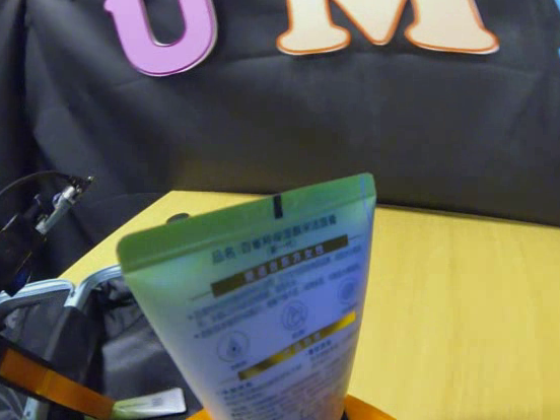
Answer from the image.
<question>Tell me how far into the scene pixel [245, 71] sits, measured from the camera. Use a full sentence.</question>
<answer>The distance from the camera to pixel [245, 71] is 58 centimetres.</answer>
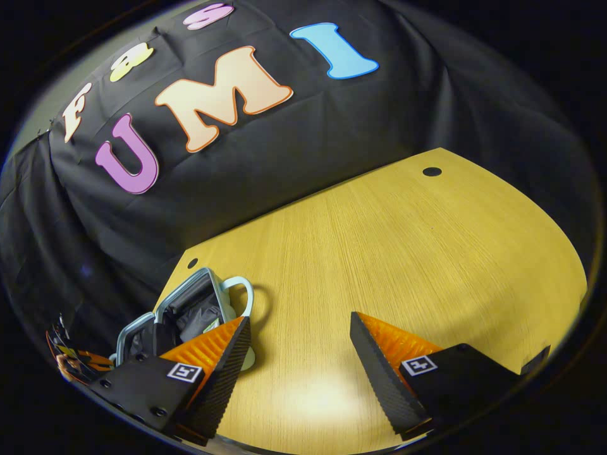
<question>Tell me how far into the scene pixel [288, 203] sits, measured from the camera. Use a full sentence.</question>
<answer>The distance from the camera to pixel [288, 203] is 69 centimetres.</answer>
